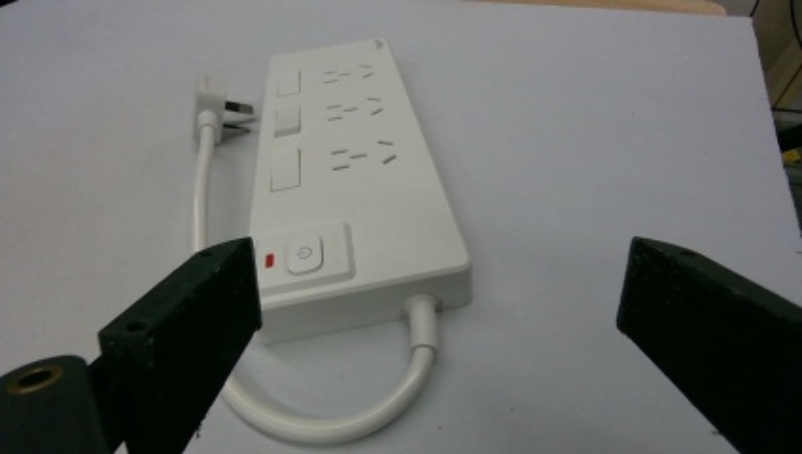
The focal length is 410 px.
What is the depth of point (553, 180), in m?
0.212
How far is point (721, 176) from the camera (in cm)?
20.3
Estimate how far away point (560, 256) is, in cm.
18.0
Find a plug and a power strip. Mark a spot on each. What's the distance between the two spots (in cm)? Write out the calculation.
Plug: at (212, 104), depth ≈ 24.0 cm
Power strip: at (354, 231), depth ≈ 16.6 cm
Difference in the image plane ≈ 11.8 cm
Depth difference = 24.0 - 16.6 = 7.4 cm
Total distance = √(difference in the image plane² + depth difference²) = √(11.8² + 7.4²) = 13.9 cm
